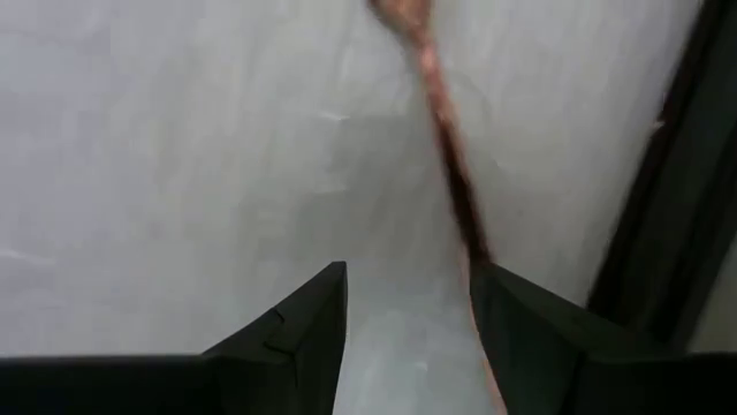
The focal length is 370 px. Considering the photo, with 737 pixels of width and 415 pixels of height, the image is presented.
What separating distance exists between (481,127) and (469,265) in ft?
0.141

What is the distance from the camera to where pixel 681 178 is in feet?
0.347

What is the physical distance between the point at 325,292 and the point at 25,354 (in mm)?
118

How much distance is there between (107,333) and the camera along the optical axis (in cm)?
12.3

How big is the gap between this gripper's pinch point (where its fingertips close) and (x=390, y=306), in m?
0.018

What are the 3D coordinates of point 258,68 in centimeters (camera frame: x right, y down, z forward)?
(-3.3, -4.2, 11.0)

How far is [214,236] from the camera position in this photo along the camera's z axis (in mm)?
118

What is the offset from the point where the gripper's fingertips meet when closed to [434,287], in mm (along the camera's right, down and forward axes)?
(11, 6, 11)

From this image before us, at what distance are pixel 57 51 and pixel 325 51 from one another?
0.080m

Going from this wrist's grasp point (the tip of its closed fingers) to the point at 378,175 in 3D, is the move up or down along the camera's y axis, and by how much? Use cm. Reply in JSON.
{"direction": "up", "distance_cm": 2.9}

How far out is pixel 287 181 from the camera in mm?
115

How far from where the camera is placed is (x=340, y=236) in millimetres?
118

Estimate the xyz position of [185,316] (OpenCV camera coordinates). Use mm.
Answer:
(-60, 35, 122)

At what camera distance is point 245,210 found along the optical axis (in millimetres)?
117

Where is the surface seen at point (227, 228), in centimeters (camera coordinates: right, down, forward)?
(-4.4, 0.6, 11.8)

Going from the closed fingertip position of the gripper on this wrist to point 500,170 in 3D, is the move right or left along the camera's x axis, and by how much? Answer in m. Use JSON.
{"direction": "right", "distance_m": 0.030}

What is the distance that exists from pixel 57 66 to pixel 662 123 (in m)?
0.182

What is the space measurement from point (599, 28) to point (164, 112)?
0.131 m

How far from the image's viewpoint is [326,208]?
116 mm

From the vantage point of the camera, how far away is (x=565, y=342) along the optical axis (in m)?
0.061

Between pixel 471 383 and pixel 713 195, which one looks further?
pixel 471 383

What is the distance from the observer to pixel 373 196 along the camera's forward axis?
0.116 metres
